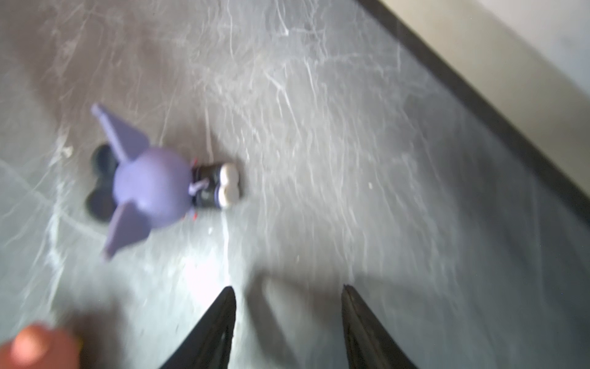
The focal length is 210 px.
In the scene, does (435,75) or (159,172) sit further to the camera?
(435,75)

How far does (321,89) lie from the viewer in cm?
12.0

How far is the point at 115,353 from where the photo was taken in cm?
10.8

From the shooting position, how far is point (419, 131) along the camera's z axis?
0.11m

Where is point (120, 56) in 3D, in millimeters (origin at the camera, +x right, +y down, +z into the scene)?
(-111, -76, 137)

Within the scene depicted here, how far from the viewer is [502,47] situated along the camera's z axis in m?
0.05

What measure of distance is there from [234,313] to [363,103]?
0.392 ft

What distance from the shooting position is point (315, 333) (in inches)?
3.98

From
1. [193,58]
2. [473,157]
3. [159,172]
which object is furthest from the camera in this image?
[193,58]

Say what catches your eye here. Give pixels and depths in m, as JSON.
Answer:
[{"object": "fallen imp", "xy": [150, 188], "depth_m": 0.083}]

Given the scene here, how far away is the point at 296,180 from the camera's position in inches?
4.47

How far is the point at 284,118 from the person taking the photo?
120 mm

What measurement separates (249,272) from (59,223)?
119 mm

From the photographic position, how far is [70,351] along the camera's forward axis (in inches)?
3.79

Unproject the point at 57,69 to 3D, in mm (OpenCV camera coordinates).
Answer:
(-157, -70, 141)

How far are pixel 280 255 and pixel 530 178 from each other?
13.0 cm

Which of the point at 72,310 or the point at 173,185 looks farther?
the point at 72,310

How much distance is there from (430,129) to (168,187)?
13.1 centimetres
